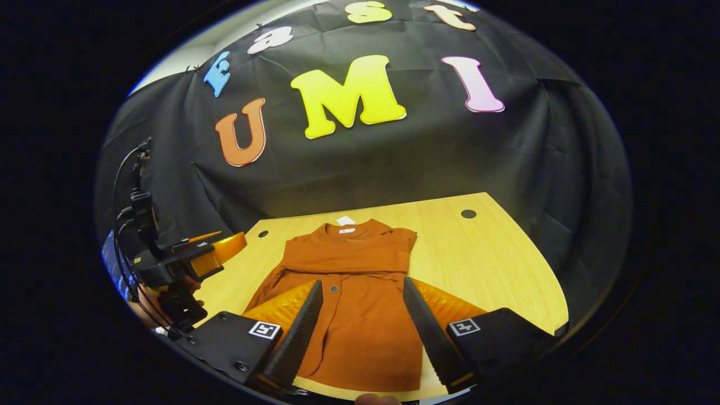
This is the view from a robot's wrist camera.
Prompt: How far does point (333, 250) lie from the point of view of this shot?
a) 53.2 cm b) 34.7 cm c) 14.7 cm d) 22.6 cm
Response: a

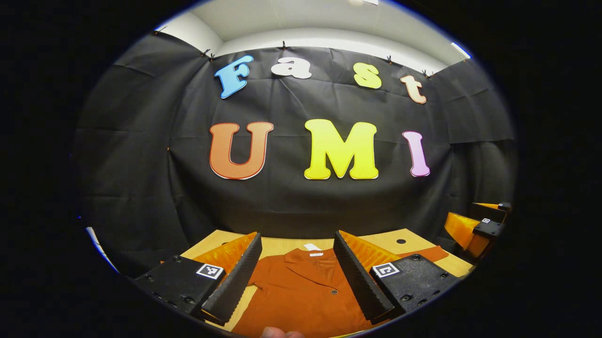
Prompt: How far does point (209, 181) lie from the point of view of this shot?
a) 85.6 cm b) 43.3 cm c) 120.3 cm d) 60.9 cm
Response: d

